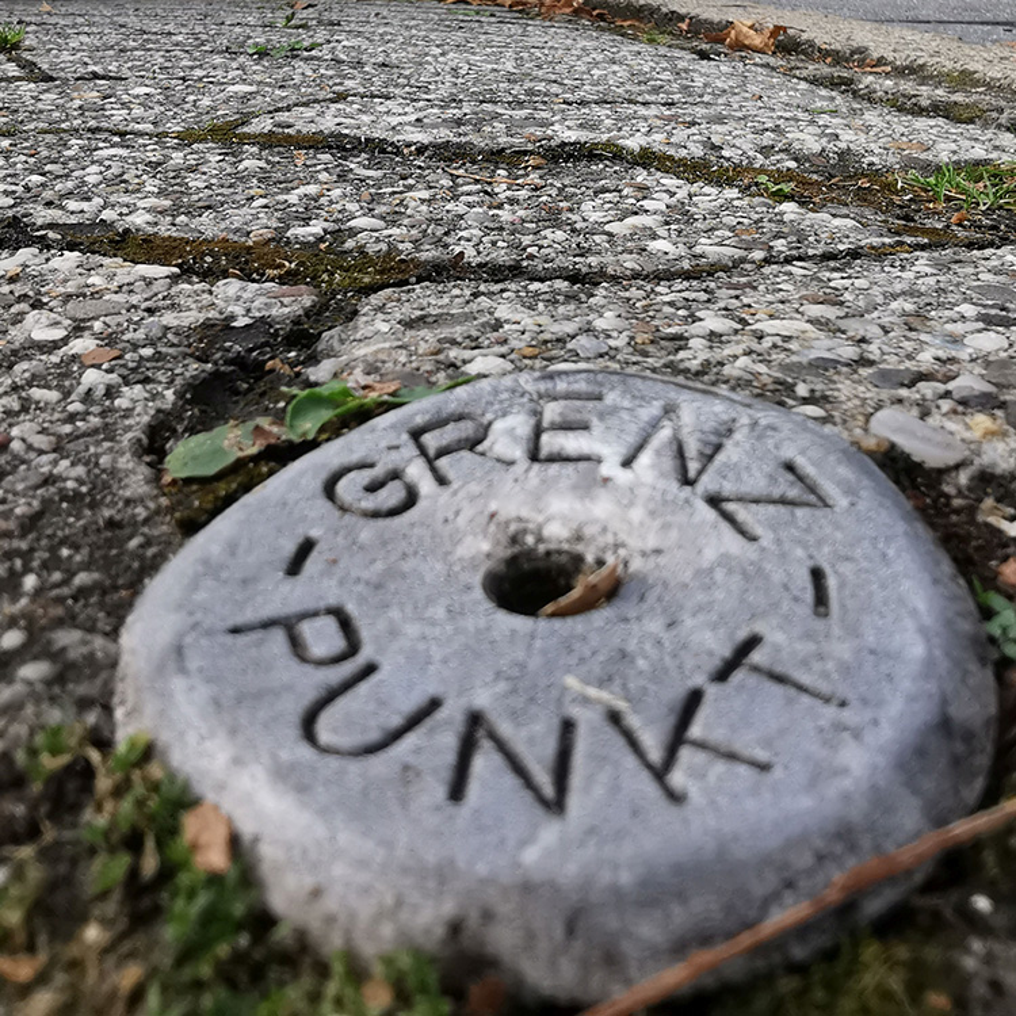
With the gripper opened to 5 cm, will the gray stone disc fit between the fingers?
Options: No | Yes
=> No
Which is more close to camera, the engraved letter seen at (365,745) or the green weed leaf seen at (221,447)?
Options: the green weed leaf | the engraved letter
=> the engraved letter
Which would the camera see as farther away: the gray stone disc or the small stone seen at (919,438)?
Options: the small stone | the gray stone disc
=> the small stone
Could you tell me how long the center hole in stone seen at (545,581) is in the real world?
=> 1.6 cm
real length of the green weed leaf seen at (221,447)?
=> 1.7 cm
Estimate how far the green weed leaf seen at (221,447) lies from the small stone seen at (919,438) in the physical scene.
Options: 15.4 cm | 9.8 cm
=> 9.8 cm
